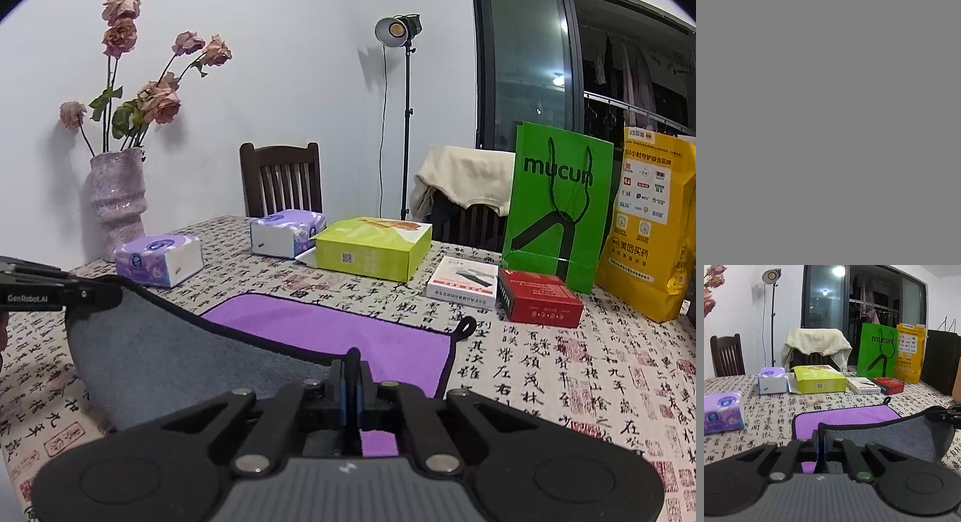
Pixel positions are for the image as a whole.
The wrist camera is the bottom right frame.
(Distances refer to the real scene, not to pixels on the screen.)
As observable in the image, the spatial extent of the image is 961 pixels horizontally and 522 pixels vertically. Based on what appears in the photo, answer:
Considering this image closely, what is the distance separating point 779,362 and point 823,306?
1030mm

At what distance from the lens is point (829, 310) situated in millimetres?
1916

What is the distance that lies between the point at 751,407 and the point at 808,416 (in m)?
0.17

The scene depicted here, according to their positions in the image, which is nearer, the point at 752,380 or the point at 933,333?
the point at 752,380

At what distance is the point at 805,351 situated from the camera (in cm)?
133.6

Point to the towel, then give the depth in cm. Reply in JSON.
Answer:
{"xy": [842, 417], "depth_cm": 36.1}

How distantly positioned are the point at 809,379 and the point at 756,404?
0.18 metres

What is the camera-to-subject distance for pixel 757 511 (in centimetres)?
3.3

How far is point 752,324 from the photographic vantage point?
134.9 cm

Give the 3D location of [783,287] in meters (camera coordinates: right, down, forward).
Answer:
(-0.581, -1.356, 1.441)

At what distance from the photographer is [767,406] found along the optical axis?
1.270 ft

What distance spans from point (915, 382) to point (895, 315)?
2881 mm

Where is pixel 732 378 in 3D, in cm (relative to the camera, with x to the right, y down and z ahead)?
(-49.0, -7.9, 60.6)

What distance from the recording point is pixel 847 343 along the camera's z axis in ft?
4.68

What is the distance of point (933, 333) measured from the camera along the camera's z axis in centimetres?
65.9

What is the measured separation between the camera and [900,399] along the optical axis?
50.0 centimetres

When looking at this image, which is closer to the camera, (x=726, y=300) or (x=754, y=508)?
(x=754, y=508)

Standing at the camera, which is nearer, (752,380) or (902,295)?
(752,380)
